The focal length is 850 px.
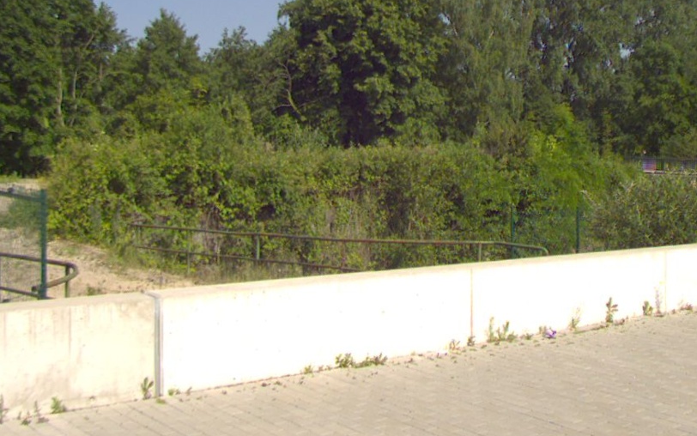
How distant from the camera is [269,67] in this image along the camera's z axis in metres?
63.7

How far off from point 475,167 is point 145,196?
1237 centimetres

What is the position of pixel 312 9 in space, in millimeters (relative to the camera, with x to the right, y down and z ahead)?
(-2576, -14443, 60516)

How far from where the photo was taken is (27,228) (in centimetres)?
2010

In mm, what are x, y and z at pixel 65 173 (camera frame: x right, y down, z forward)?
(-6425, -985, 19425)

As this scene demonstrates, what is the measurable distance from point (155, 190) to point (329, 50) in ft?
135

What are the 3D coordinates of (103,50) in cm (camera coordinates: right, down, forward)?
(-1689, -1113, 5830)

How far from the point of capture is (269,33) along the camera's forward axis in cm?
6739

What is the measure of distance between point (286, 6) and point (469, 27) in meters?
16.0

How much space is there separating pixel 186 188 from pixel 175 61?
3872 cm

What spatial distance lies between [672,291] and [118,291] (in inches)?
321

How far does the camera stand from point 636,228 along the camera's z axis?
10930mm

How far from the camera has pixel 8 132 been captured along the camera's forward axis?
2276 inches

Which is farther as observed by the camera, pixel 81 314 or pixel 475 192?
pixel 475 192

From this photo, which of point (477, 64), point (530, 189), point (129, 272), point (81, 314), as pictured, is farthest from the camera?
point (477, 64)

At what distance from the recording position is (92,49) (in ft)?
181

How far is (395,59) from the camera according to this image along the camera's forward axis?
6106cm

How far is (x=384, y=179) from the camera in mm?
26531

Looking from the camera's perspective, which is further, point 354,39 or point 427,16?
point 427,16

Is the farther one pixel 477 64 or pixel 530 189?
pixel 477 64

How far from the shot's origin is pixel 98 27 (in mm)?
55398

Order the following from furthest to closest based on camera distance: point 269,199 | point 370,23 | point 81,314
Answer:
point 370,23, point 269,199, point 81,314

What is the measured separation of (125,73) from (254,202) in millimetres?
38719
